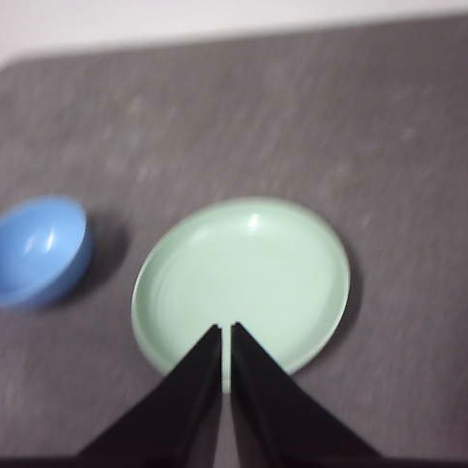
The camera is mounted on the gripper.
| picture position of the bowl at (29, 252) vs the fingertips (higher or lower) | higher |
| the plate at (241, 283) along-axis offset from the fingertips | 27 centimetres |
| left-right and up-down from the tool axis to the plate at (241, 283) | right: 2 centimetres / down: 13 centimetres |
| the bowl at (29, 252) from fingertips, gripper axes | left: 23 centimetres / down: 13 centimetres / forward: 36 centimetres |
